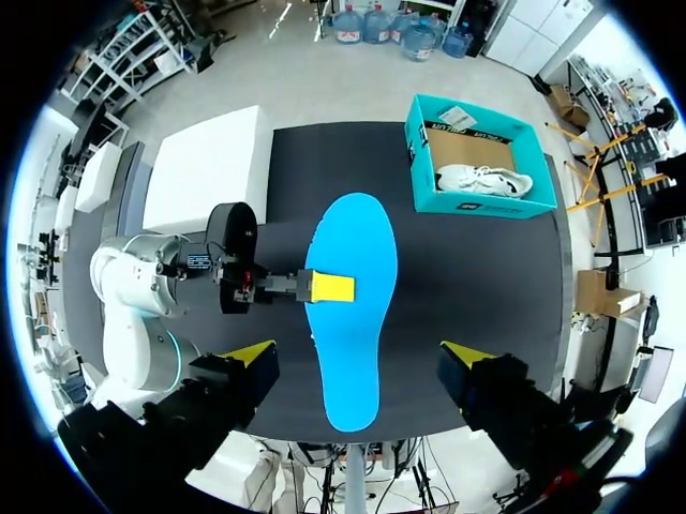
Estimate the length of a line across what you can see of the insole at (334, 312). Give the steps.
Physical span ~ 7.4 cm
Endpoints: (305, 312), (386, 313)
Apparent span = sqrt((386 - 305)**2 + (313 - 312)**2) = 81 px
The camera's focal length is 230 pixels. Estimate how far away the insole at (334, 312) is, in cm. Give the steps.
Distance from the camera = focal length * physical span / apparent span = 230 * 7.4 / 81 = 21.0 cm
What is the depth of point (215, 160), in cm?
42.5
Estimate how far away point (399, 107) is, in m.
1.417
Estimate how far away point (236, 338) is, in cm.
54.4
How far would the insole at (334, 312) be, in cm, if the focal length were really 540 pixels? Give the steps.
Distance from the camera = focal length * physical span / apparent span = 540 * 7.4 / 81 = 49.3 cm
